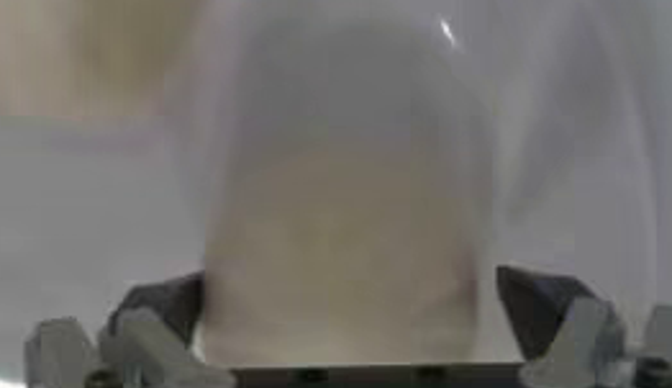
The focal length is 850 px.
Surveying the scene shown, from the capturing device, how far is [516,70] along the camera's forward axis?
243 millimetres

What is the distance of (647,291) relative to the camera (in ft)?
0.798

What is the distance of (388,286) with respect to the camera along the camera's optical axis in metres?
0.233

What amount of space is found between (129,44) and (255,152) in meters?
0.047

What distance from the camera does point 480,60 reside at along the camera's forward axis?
24.4cm

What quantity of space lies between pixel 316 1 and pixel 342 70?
0.022 m

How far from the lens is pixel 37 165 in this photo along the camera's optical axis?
243mm

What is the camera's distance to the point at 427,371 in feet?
0.546

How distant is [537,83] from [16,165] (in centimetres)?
15.2

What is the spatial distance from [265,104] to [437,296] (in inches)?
2.88

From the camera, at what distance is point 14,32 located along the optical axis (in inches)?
9.17

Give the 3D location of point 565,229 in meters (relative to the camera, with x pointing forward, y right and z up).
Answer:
(0.246, 0.066, -0.010)

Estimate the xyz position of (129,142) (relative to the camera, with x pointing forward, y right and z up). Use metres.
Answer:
(0.245, -0.060, 0.015)

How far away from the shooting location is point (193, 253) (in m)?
0.248

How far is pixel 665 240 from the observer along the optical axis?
0.260 metres

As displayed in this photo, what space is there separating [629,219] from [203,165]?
123mm

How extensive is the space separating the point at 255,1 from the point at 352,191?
0.062m

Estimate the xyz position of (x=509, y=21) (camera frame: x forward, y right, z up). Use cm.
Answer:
(24.0, 5.0, 5.0)
